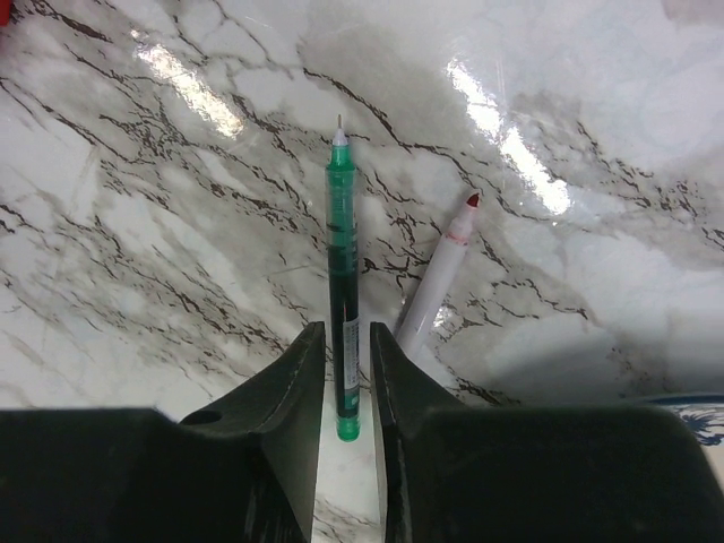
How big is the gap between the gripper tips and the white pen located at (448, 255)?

About 1.7 inches.

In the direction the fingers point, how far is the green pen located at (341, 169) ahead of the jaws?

About 1.0 inches.

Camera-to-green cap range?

About 6.9 inches.

